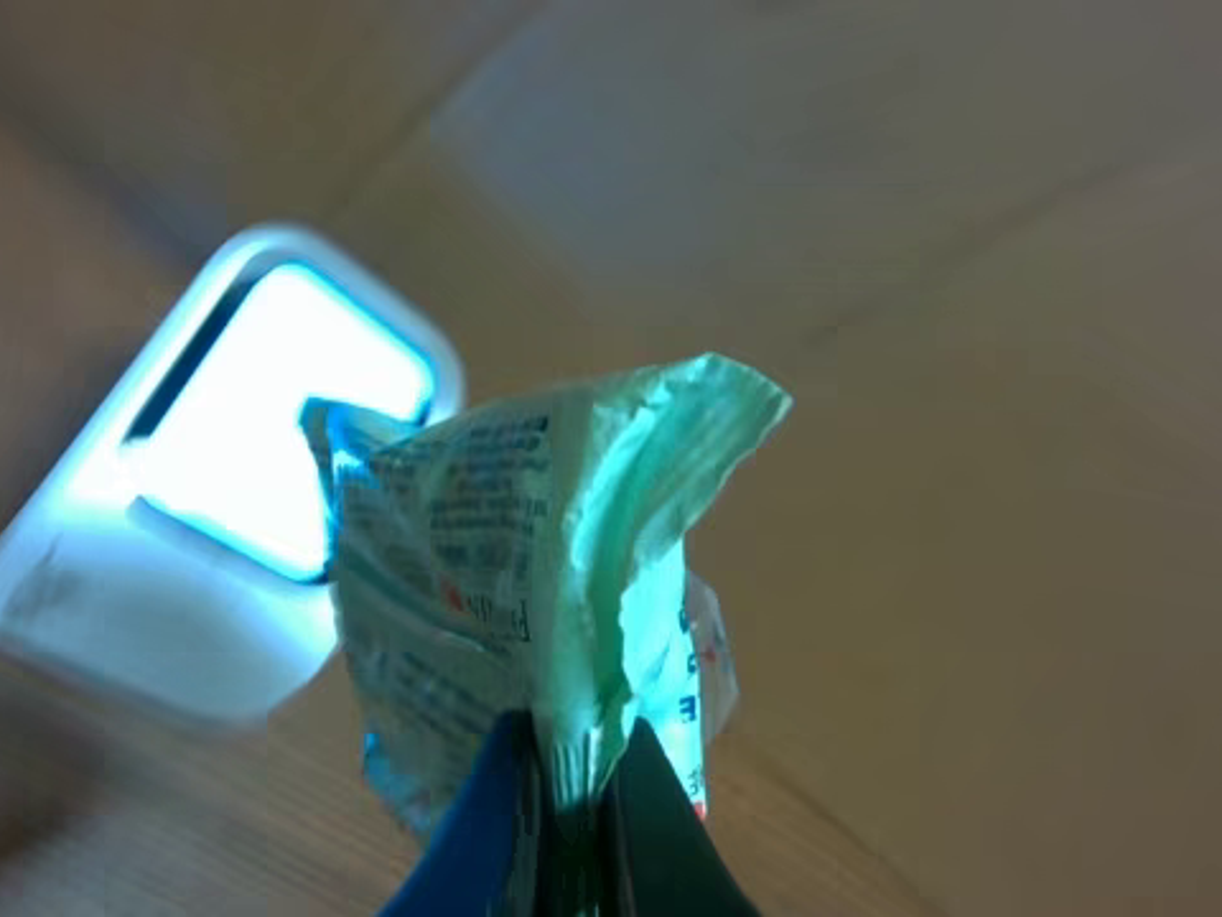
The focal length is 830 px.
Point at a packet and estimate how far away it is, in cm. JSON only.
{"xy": [518, 510], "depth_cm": 9.1}
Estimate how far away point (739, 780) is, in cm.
42.1
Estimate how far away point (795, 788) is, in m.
0.453
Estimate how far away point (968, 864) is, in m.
0.471
